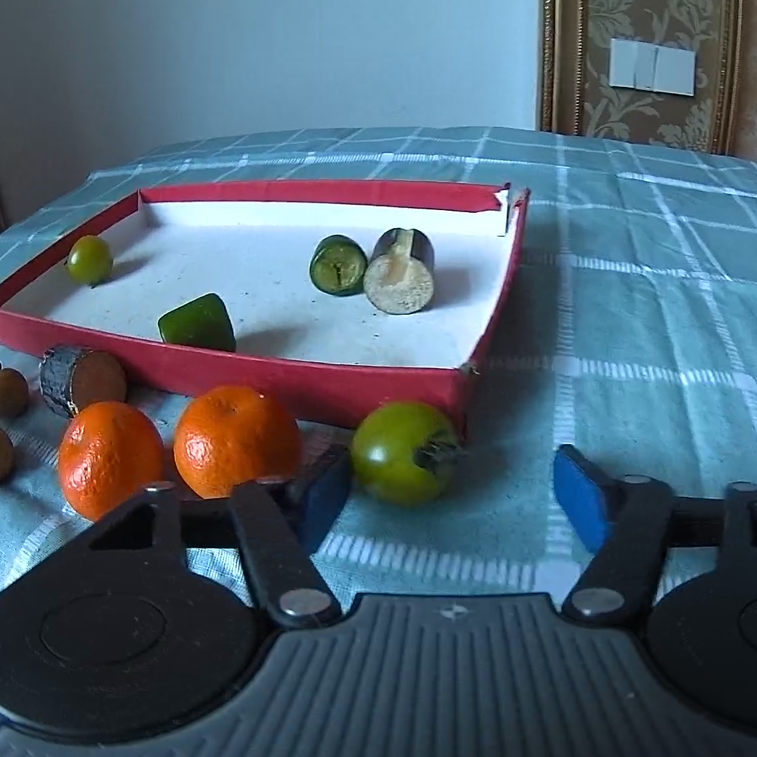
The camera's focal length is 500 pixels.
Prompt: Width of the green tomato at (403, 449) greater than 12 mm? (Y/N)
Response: Y

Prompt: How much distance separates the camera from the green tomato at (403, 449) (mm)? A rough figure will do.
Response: 141

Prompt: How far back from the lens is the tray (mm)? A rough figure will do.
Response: 319

